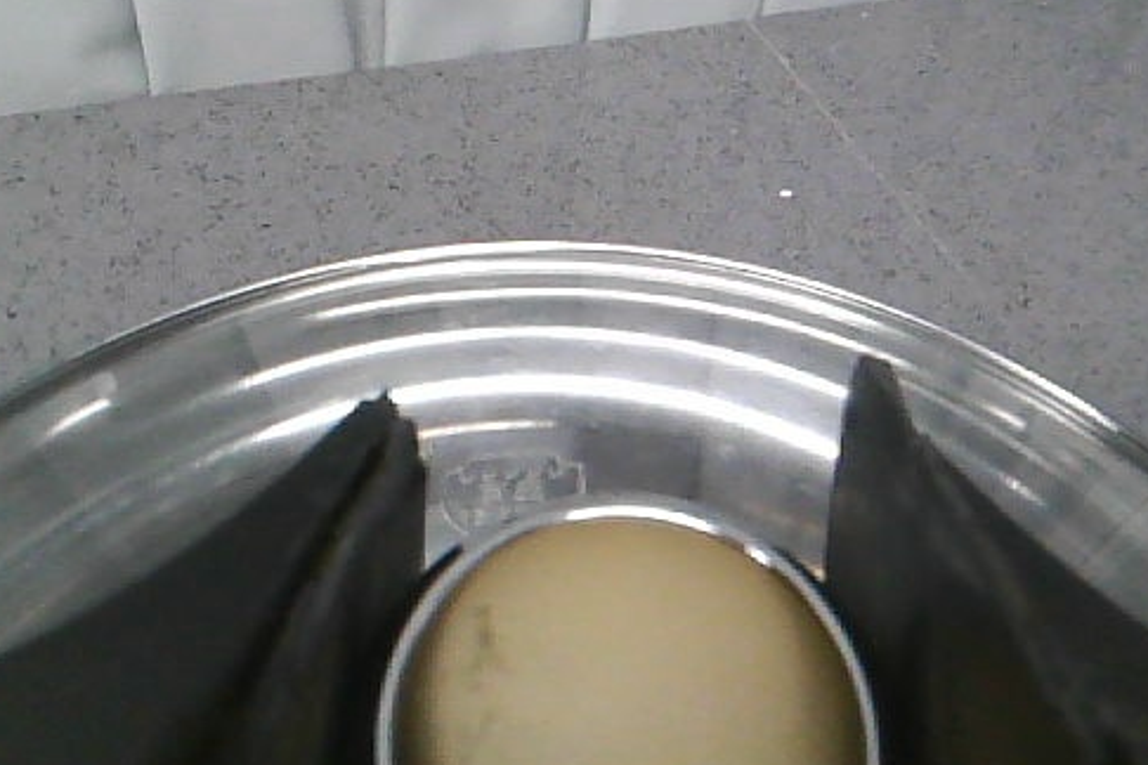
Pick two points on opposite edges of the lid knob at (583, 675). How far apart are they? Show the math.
True size: about 4.0 cm
Edges: (386, 675), (863, 675)
Size in pixels = 863 - 386 = 477 px
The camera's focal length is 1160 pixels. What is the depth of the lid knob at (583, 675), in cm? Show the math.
Depth = focal length * true size / size in pixels = 1160 * 4.0 / 477 = 9.7 cm
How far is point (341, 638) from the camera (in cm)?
9.0
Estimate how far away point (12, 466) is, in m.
0.176
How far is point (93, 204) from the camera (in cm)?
42.0
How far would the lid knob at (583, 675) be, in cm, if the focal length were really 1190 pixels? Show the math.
Depth = focal length * true size / size in pixels = 1190 * 4.0 / 477 = 10.0 cm
